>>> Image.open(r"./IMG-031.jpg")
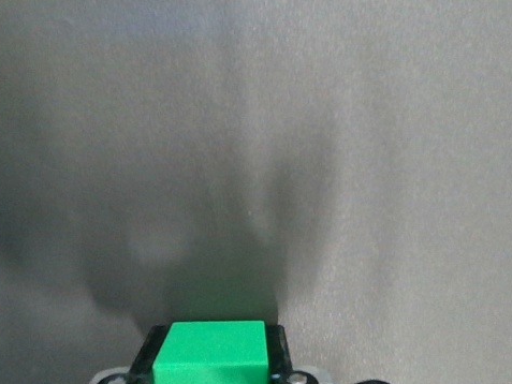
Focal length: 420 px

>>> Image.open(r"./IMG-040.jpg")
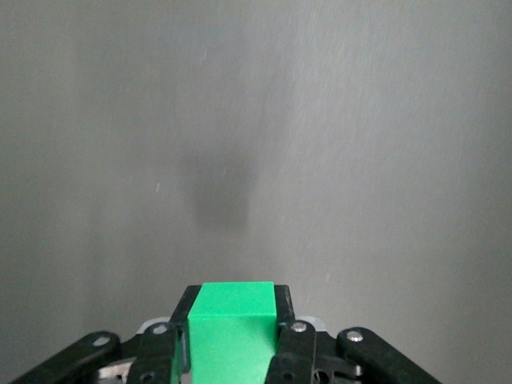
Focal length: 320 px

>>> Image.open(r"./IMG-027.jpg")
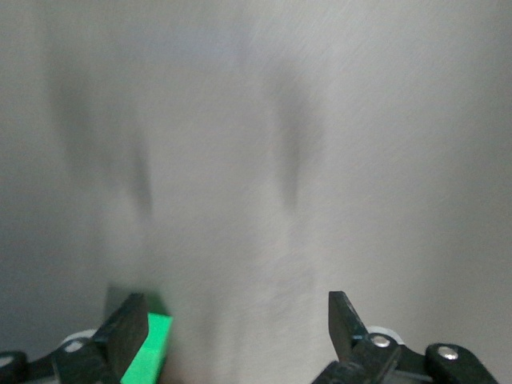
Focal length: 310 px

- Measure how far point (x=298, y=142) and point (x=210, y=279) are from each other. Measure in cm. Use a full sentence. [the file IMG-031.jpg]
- The 3D distance between point (x=298, y=142) and point (x=210, y=279) comes to 5.9 centimeters.
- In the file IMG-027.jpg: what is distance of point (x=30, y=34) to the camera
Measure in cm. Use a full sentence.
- The camera depth at point (x=30, y=34) is 17.3 centimeters.
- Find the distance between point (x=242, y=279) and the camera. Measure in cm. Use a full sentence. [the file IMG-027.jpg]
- Point (x=242, y=279) has a depth from the camera of 21.6 centimeters.
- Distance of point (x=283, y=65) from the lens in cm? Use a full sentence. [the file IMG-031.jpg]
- Measured from the camera, point (x=283, y=65) is 13.9 centimeters away.
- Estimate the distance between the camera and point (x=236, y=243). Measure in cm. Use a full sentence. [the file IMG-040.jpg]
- The range from the camera to point (x=236, y=243) is 22.5 centimeters.
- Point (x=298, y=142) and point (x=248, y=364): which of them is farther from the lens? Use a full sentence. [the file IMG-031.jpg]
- Depth comparison of point (x=298, y=142) and point (x=248, y=364): the farther is point (x=298, y=142).
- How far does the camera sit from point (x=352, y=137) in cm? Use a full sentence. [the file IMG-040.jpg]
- The range from the camera to point (x=352, y=137) is 22.1 centimeters.
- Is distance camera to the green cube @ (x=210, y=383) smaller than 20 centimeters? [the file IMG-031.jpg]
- Yes
